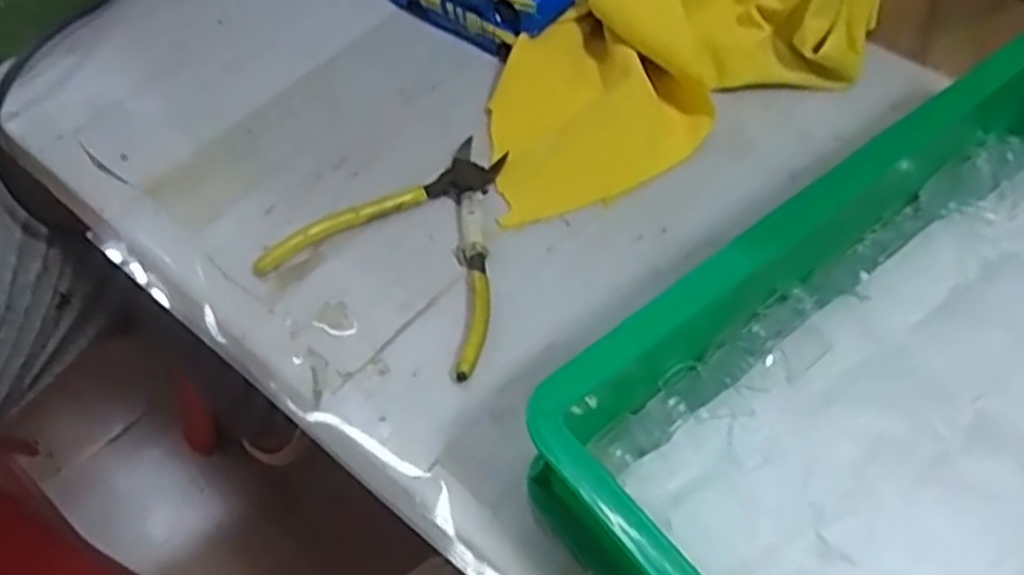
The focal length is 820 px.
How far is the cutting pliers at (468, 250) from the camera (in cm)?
44.7
